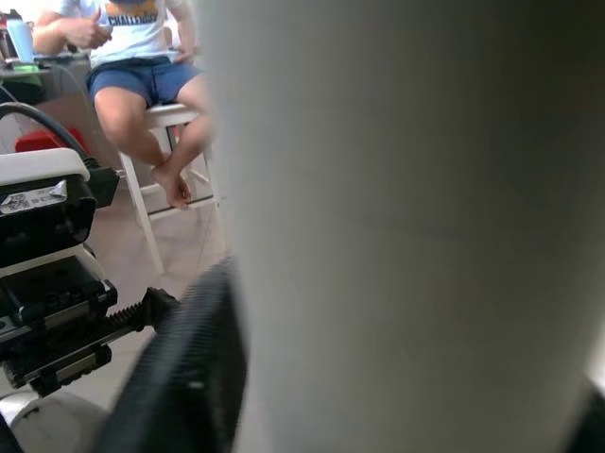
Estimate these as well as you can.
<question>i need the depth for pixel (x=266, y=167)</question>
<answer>It's about 70 millimetres away.</answer>
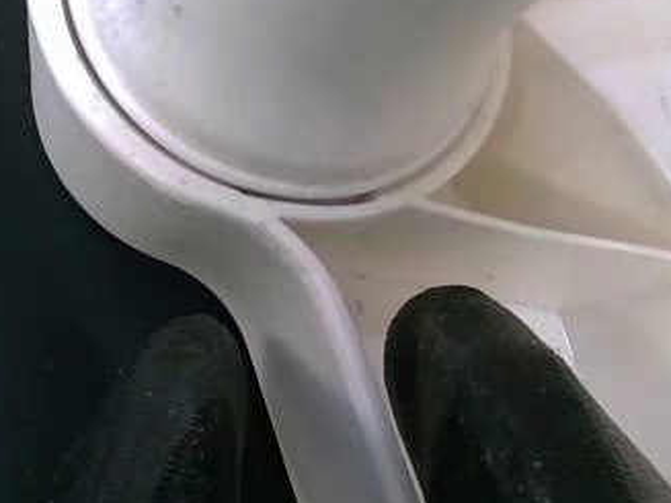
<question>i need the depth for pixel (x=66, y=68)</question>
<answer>It's about 91 millimetres away.</answer>
